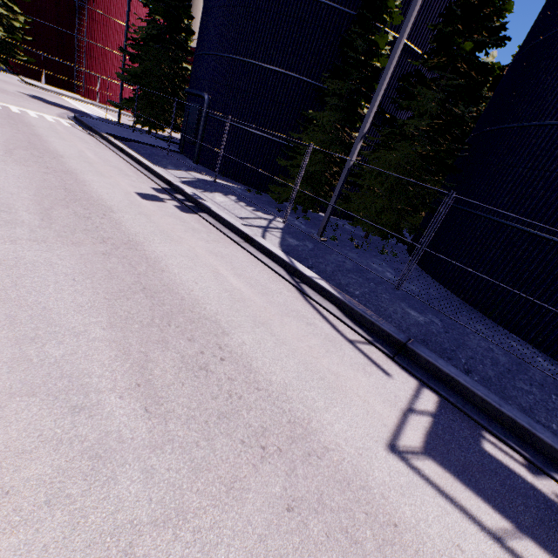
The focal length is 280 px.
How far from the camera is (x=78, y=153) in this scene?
1107 cm

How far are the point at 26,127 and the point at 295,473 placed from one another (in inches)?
648

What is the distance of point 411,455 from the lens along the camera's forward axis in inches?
138

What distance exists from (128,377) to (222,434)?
48.7 inches

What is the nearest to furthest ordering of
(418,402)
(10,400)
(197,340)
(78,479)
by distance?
1. (78,479)
2. (10,400)
3. (197,340)
4. (418,402)

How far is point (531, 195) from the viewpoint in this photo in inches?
348

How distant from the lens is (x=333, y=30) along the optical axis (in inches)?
530

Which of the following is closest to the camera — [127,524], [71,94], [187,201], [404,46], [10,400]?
[127,524]

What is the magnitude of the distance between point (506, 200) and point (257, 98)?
1278cm

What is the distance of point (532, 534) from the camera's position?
311 cm

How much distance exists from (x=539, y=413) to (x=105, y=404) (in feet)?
25.1

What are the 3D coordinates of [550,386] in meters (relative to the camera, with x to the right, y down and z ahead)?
(6.18, 2.45, 6.35)

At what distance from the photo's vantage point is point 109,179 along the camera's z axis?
9.39 metres

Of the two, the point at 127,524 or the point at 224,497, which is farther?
the point at 224,497

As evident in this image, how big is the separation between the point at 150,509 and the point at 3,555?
85 cm

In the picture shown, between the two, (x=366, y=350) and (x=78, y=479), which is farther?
(x=366, y=350)

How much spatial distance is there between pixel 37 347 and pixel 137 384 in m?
1.19

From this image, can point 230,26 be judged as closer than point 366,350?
No

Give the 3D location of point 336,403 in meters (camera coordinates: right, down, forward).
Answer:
(0.79, 1.72, 3.85)

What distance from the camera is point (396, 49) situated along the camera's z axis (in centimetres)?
864

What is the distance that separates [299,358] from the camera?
4.43m

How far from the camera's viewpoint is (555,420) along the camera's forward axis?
5559 millimetres

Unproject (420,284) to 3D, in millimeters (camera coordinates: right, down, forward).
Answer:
(5237, 209, 10312)
